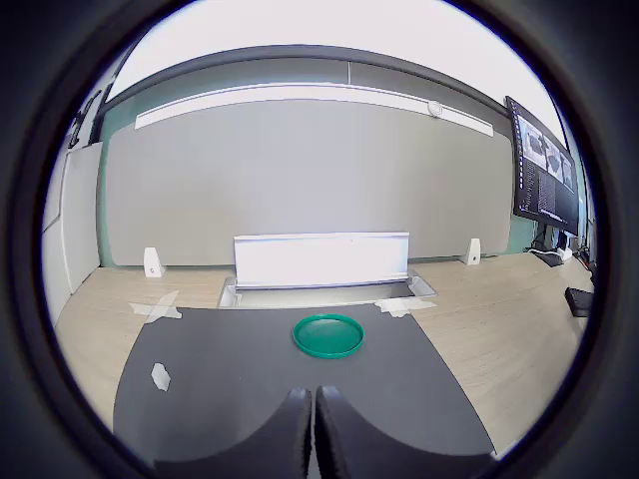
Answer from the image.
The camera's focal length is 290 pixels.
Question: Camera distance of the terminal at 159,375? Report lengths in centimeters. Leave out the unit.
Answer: 20.3

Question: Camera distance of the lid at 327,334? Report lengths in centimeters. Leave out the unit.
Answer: 33.8

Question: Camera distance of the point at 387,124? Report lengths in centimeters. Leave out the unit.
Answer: 44.6

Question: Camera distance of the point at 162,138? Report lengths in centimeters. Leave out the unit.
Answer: 39.3

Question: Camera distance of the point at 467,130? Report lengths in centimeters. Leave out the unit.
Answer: 46.2

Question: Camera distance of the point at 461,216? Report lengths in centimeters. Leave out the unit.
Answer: 53.0

